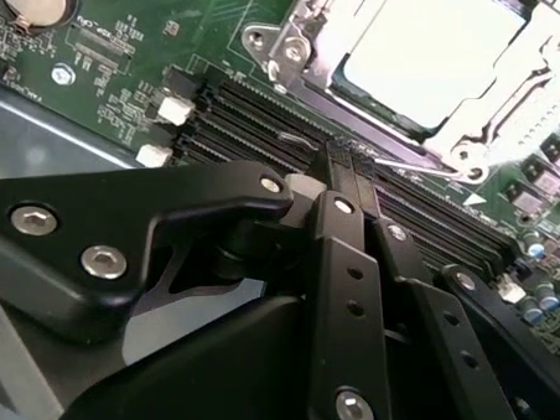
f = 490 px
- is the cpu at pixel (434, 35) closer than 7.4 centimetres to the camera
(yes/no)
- No
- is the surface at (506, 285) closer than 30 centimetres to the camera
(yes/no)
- Yes
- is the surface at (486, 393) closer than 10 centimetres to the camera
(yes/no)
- Yes
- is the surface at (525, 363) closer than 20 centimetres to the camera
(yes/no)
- Yes
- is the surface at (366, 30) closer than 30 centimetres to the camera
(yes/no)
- Yes
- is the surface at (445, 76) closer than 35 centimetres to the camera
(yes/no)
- Yes
